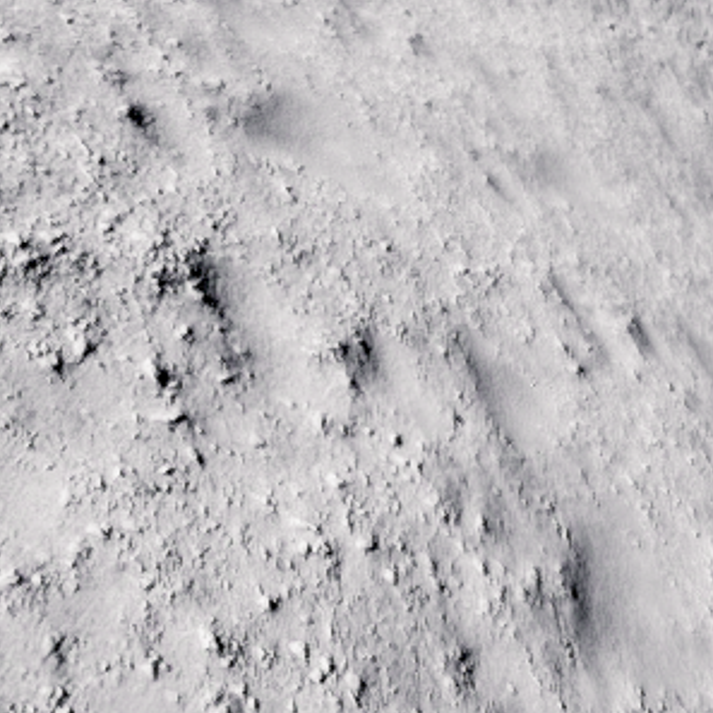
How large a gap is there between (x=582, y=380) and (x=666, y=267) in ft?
12.3

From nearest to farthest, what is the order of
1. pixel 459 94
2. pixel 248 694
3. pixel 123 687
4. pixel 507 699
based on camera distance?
pixel 123 687 → pixel 248 694 → pixel 507 699 → pixel 459 94

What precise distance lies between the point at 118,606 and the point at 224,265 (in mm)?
2337

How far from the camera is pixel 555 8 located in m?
13.6

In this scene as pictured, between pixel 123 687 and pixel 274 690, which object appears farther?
pixel 274 690

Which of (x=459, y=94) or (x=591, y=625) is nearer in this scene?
(x=591, y=625)

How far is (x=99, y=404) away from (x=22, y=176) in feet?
4.72

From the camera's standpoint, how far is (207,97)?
578cm

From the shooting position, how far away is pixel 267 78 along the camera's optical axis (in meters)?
6.66

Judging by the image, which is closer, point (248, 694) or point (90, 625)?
point (90, 625)

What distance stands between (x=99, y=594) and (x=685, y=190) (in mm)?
11040

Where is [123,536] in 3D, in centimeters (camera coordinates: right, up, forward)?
(-92, -72, 288)

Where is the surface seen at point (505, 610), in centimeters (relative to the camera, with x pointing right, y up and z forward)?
(78, -138, 404)

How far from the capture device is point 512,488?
4876 millimetres

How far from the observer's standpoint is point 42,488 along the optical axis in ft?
9.20

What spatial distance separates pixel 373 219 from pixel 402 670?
12.1ft

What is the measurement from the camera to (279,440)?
3.81 meters

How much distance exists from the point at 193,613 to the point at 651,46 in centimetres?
1531

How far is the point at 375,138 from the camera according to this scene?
720cm

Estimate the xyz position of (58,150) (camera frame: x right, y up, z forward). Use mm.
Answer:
(-1647, 1100, 4276)

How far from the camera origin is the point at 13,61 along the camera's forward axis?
459 cm

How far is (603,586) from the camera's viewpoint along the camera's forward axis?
4812 millimetres

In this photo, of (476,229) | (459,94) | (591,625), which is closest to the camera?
(591,625)
